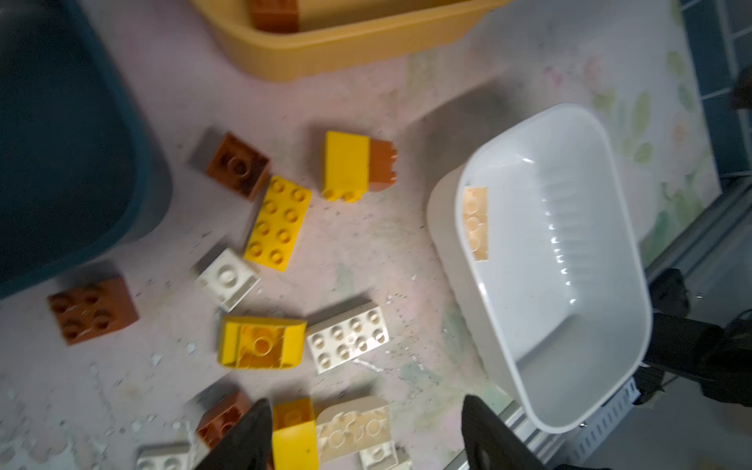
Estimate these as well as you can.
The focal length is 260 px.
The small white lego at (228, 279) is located 0.151 meters from the end effector's fingertips.
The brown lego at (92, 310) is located 0.188 meters from the end effector's fingertips.
